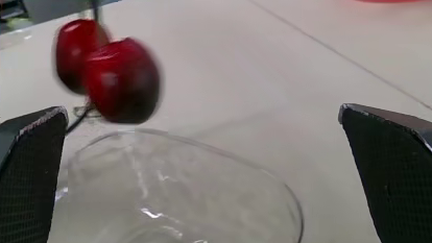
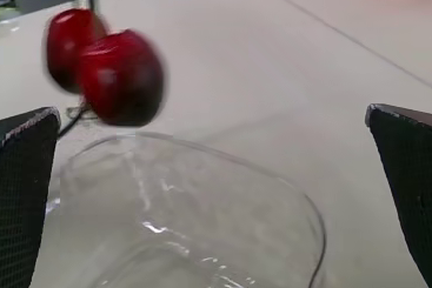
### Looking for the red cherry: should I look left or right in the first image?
Left.

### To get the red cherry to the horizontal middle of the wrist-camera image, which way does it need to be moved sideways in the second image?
Right.

